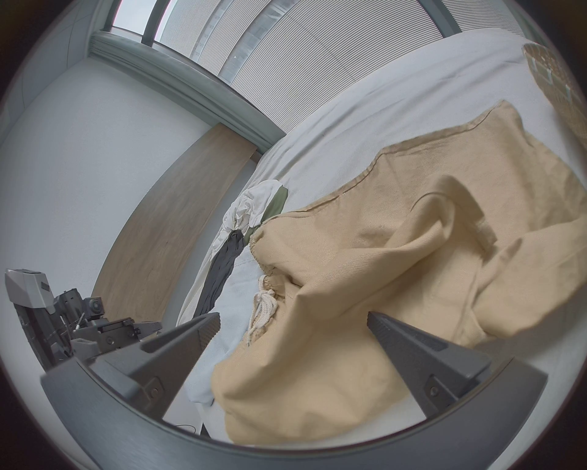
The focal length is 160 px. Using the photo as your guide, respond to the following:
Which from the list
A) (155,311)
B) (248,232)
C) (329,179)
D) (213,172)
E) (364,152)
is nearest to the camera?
(364,152)

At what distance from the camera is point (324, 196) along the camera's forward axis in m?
0.273

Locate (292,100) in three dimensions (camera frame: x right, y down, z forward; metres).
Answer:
(0.000, -0.952, 0.914)

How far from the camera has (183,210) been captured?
78.5 cm

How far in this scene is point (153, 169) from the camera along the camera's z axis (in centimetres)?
75.3

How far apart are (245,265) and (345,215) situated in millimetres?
238

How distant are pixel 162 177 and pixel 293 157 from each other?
0.797m

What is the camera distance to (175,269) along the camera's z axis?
693mm

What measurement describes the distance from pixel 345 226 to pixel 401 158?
11.5 centimetres

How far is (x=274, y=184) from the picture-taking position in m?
0.462

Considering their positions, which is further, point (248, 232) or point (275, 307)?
point (248, 232)

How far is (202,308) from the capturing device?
0.371 m

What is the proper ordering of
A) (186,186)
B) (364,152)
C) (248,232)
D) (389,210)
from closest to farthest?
(389,210) < (364,152) < (248,232) < (186,186)

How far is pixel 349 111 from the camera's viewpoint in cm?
39.5

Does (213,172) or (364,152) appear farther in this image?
(213,172)

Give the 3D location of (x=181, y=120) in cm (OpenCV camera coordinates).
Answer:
(-87.9, -90.2, 91.4)

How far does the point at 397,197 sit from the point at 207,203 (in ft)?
3.204

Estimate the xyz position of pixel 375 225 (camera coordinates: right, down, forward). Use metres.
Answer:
(0.083, -0.010, 0.147)

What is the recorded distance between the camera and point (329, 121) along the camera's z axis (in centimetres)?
49.1

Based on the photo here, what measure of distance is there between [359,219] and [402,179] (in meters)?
0.071

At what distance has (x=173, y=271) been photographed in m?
0.684

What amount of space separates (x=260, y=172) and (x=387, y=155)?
0.806 m

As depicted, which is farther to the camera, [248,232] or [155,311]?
[155,311]
